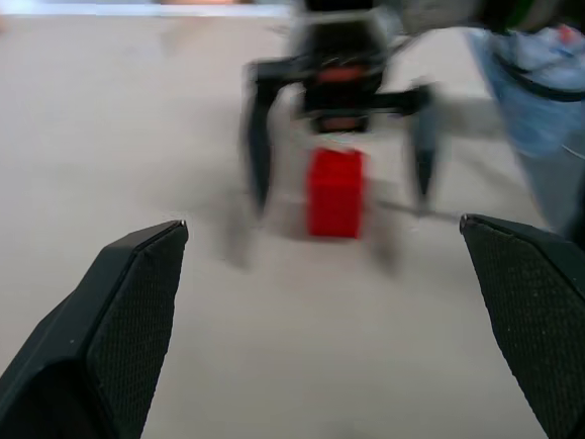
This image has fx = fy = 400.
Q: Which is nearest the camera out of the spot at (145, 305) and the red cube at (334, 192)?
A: It looks like the spot at (145, 305) is nearer.
